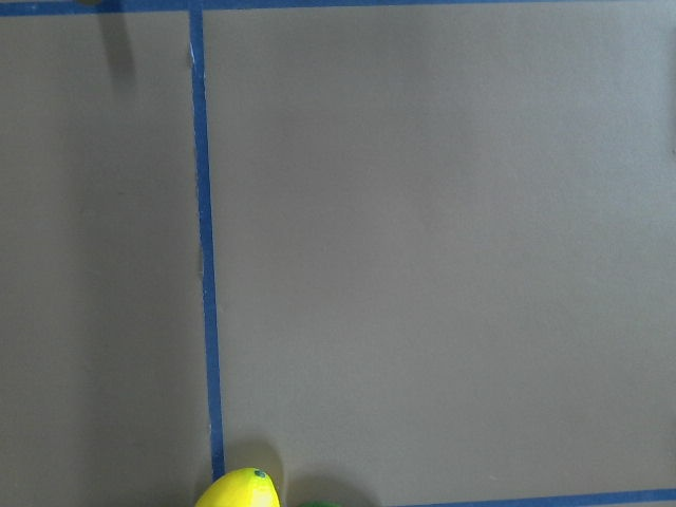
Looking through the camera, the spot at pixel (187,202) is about 36.9 cm away.
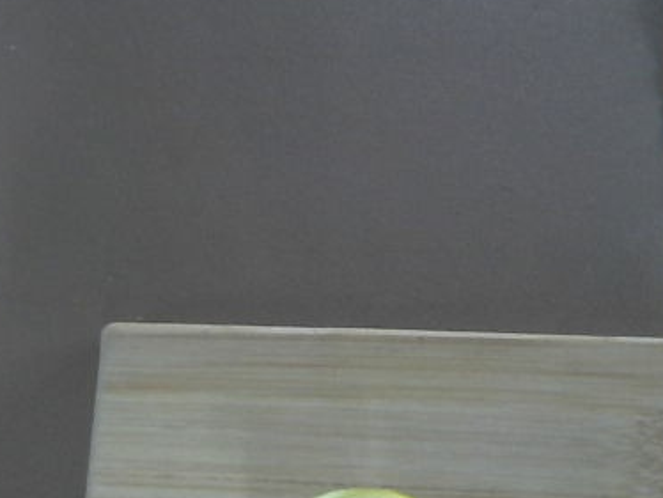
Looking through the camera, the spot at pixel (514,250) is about 25.8 cm away.
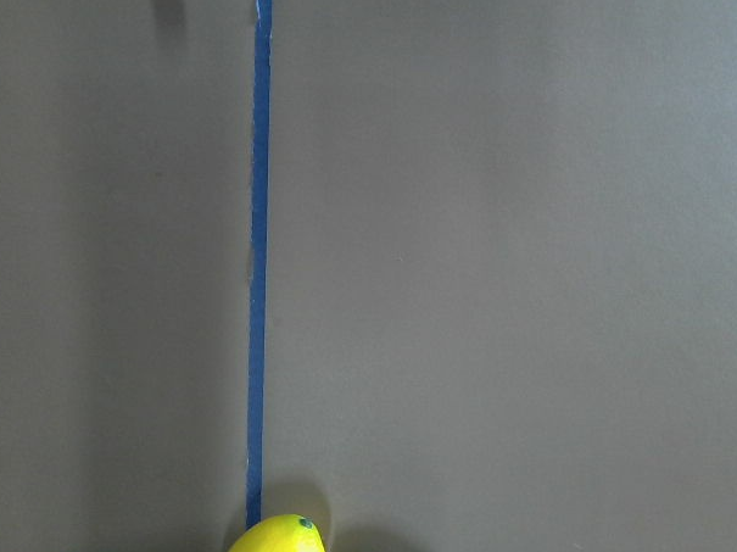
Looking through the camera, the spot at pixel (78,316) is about 35.6 cm away.
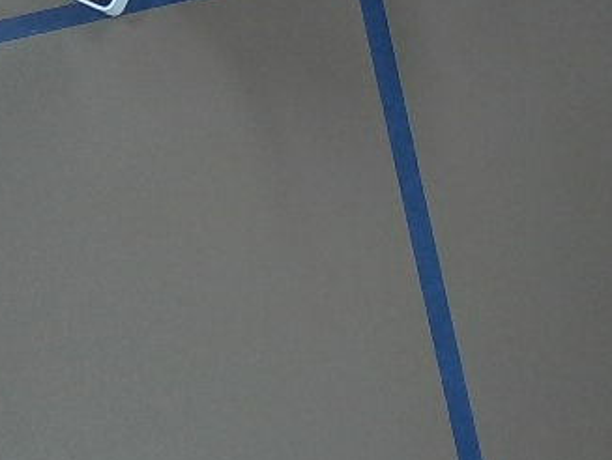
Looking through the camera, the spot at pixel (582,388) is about 37.7 cm away.
